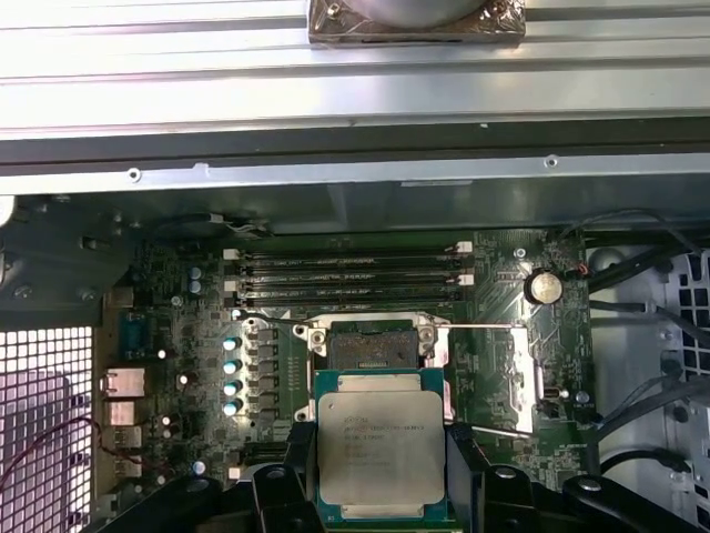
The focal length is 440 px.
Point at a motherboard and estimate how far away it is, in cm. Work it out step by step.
Pixel: (235, 328)
Opposite edges: (115, 362), (591, 359)
Span in the image = √((591 - 115)² + (362 - 359)²) = 476 px
Physical span ≈ 30.4 cm
Distance from the camera = focal length · physical span / span in the image = 440 · 30.4 / 476 = 28.1 cm
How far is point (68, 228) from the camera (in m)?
0.194
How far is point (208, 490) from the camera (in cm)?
10.3
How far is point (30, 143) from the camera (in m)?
0.146
